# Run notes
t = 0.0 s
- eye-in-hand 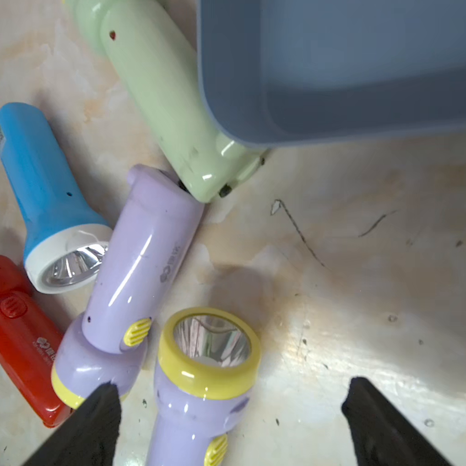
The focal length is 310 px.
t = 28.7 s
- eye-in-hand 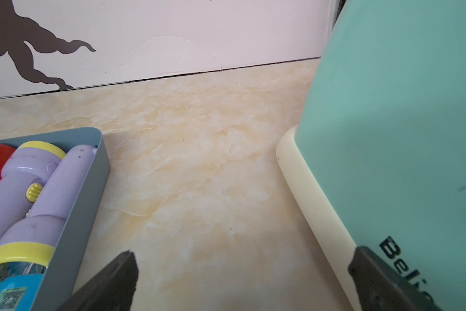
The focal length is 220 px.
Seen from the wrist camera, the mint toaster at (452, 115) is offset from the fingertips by 81mm right.
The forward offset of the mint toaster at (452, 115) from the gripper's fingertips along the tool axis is 21mm.
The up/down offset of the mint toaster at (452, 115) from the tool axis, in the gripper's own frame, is 55mm up.
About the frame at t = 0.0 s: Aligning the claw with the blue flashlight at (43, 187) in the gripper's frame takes 112mm left and 26mm up.
